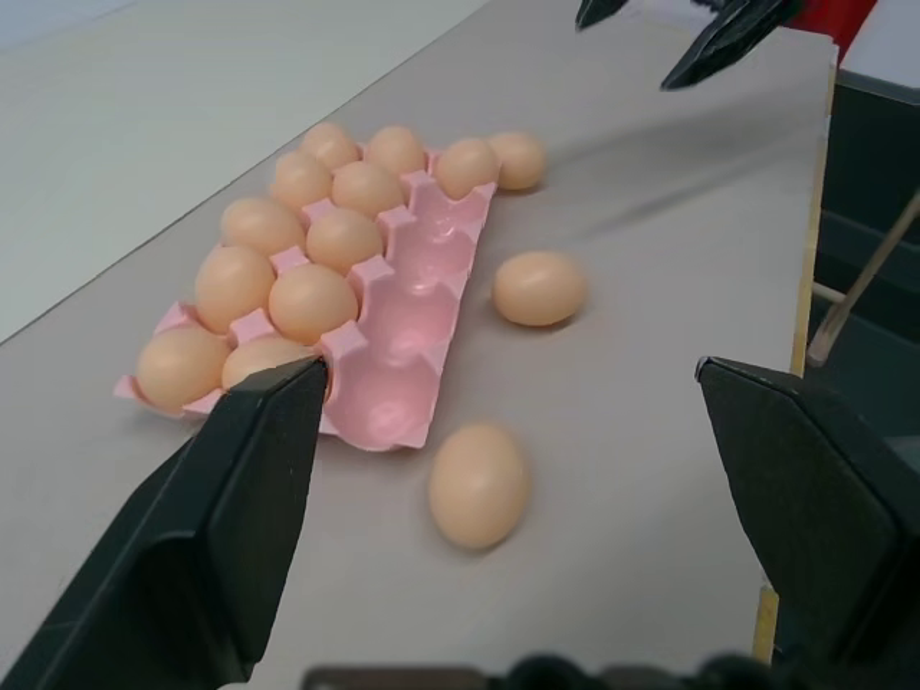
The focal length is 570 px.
Question: Edge to edge, how wide is the egg at pixel (480,470)?
1. 6.1 centimeters 2. 3.7 centimeters 3. 16.3 centimeters 4. 9.9 centimeters
Answer: 2

